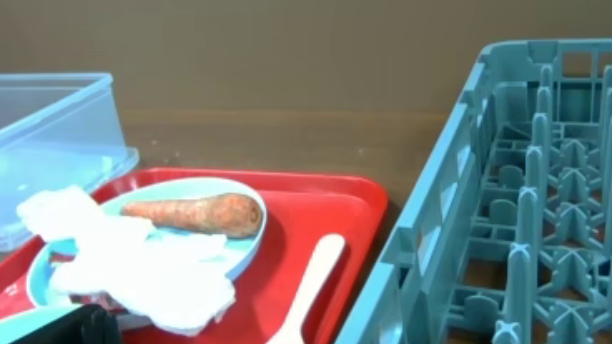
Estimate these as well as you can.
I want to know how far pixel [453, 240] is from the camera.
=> Roughly 34.6 centimetres.
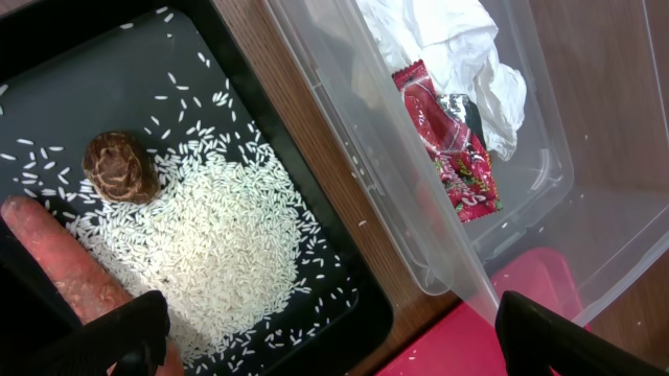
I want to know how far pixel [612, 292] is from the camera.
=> Roughly 21.4 centimetres.
